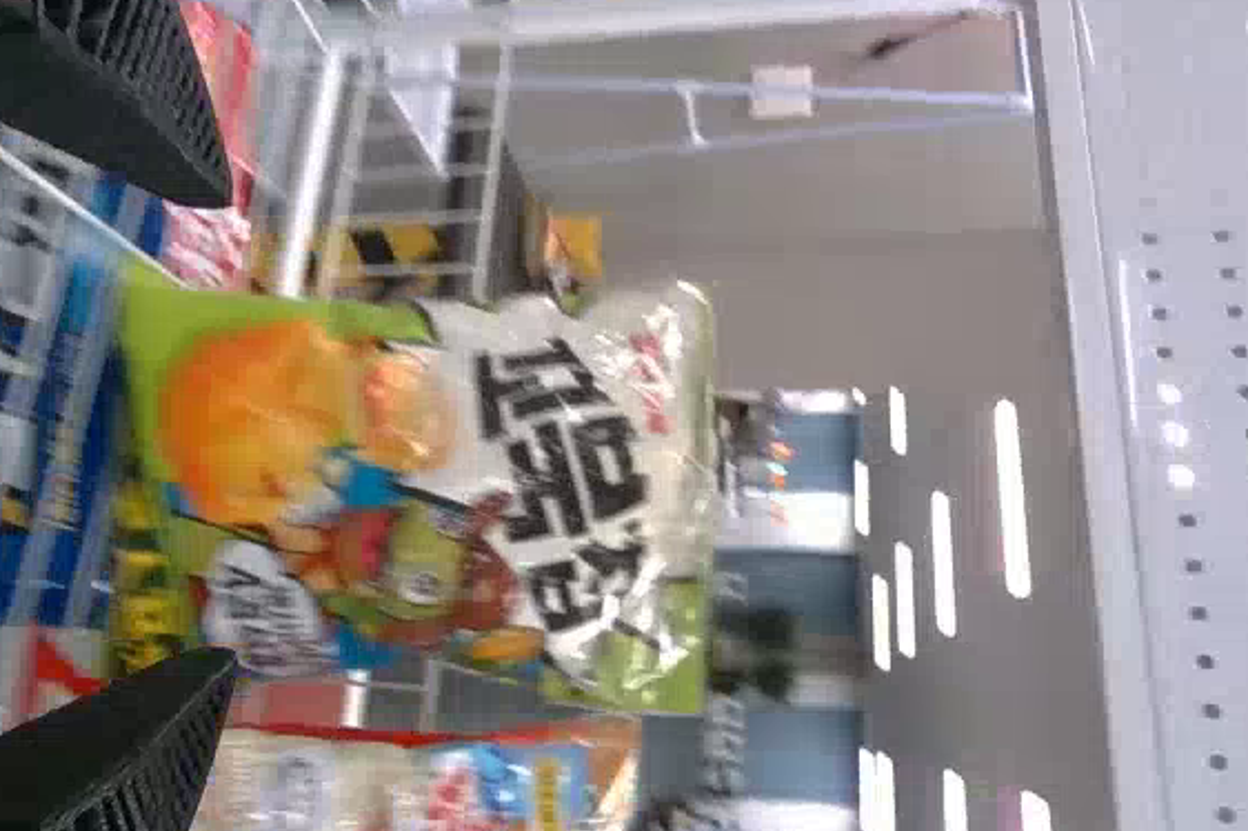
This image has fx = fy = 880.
### How long do you think the snack bag at <465, 483> is? Roughly is fine.
0.20 m

### gripper aperture needed for the snack bag at <465, 483>? Roughly is fine.
0.12 m

### The snack bag at <465, 483> is how far from the camera? Roughly is fine.
0.30 m

